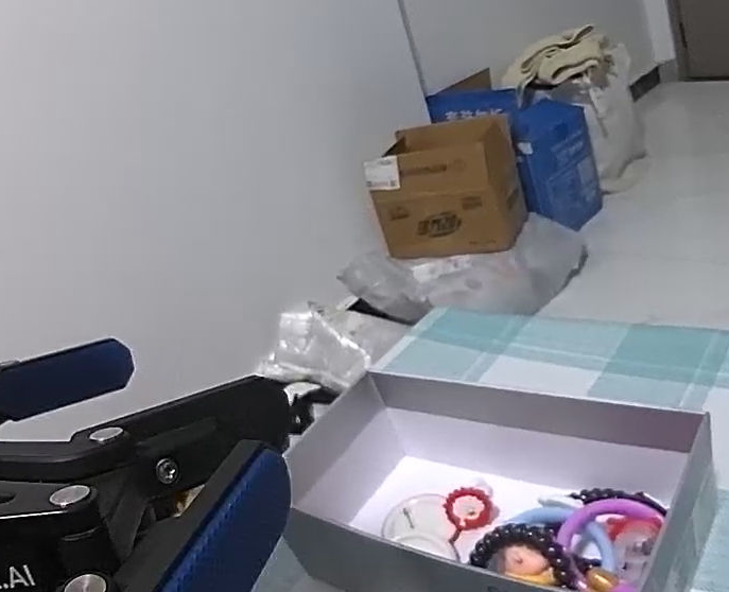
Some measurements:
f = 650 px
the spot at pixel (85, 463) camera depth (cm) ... 11.7
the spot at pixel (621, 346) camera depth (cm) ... 38.7
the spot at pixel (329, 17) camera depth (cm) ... 124.5
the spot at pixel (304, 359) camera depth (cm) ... 120.5
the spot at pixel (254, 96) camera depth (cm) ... 116.2
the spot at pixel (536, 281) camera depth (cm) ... 121.4
